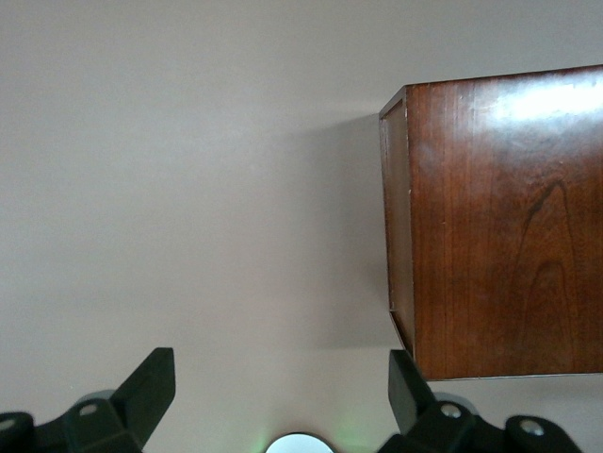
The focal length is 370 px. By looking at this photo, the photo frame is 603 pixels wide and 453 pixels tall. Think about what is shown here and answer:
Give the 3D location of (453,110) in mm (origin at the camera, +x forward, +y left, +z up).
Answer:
(383, -157, 126)

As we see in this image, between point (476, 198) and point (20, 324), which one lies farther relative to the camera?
point (20, 324)

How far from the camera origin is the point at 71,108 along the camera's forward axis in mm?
624

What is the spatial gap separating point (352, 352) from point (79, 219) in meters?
0.552

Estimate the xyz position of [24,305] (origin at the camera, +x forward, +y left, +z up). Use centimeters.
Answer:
(69.5, 53.7, -14.3)

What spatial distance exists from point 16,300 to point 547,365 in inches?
34.67

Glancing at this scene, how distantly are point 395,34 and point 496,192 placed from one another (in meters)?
0.325

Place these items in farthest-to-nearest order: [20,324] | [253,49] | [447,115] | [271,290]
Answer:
[20,324]
[271,290]
[253,49]
[447,115]

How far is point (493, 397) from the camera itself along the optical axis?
2.163 feet

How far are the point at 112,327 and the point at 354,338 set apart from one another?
1.500 ft

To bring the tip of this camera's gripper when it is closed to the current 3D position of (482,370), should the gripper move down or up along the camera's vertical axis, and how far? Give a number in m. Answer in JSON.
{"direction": "down", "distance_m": 0.103}

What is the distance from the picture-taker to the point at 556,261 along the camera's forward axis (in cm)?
40.3

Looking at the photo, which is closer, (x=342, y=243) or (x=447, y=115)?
(x=447, y=115)

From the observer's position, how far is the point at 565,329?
0.415 meters

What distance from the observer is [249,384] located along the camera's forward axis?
2.265ft

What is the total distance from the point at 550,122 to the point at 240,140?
43.6 centimetres

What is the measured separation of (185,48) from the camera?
0.594 metres

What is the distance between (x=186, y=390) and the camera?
0.702 meters

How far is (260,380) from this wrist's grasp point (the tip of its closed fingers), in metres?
0.573

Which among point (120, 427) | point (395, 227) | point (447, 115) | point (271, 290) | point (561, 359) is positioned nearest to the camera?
point (120, 427)

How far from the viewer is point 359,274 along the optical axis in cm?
63.9

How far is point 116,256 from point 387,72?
0.569 m

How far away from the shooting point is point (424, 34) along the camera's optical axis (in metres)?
0.566

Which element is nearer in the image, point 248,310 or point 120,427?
point 120,427

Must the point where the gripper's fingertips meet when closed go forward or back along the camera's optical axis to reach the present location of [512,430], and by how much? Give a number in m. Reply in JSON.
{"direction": "back", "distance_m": 0.068}

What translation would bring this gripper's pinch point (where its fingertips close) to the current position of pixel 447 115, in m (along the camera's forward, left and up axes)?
(0.220, -0.161, 0.184)

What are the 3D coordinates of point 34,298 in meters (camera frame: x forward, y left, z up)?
(0.691, 0.516, -0.130)
